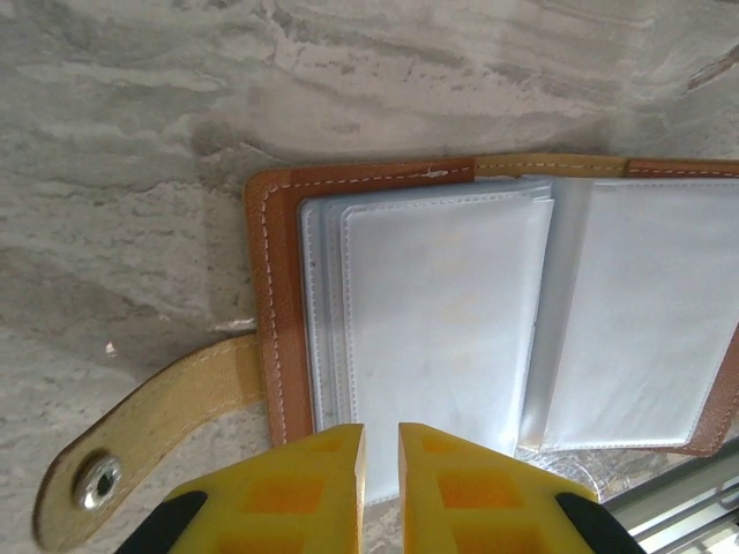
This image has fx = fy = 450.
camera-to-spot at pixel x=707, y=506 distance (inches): 10.8
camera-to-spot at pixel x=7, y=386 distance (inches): 3.9
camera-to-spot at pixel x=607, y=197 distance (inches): 4.8
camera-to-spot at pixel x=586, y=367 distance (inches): 5.8
